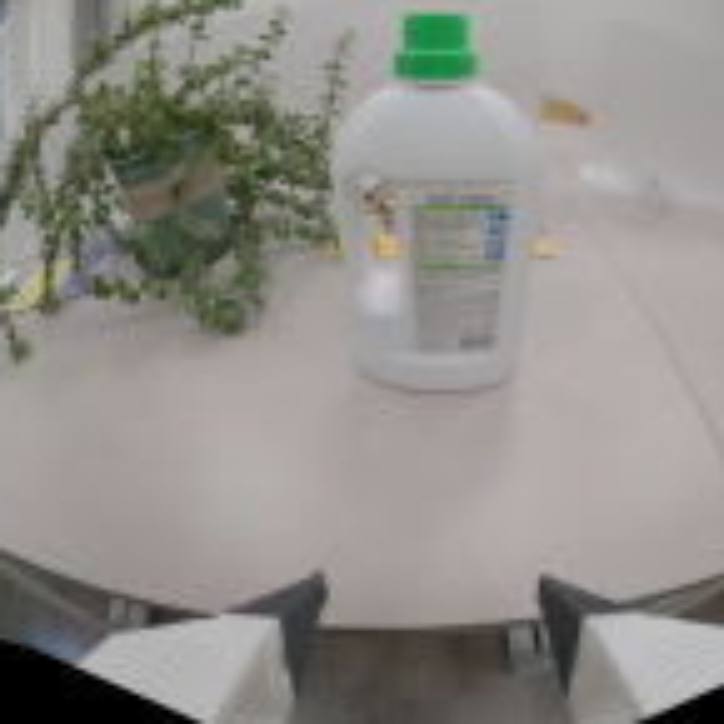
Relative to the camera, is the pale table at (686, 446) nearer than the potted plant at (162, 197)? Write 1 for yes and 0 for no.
1
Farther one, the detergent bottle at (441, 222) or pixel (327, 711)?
Pixel (327, 711)
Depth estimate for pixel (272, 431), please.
0.320 metres
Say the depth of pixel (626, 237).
0.483 metres
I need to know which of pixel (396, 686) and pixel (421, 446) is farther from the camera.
Pixel (396, 686)
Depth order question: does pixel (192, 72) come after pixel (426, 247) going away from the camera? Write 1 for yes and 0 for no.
1
